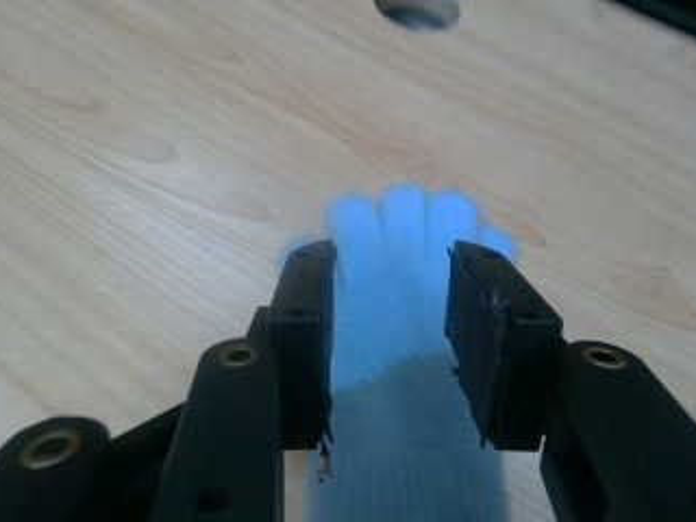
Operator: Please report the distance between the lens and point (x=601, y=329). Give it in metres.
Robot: about 0.175 metres
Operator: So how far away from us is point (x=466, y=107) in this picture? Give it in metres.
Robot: about 0.227 metres
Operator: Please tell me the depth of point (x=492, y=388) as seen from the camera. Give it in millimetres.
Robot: about 78 millimetres
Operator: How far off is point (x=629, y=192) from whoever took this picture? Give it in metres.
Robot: about 0.212 metres
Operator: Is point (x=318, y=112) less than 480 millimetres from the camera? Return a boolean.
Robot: true
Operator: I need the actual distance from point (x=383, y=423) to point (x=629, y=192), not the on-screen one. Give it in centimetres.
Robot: about 15.8 centimetres
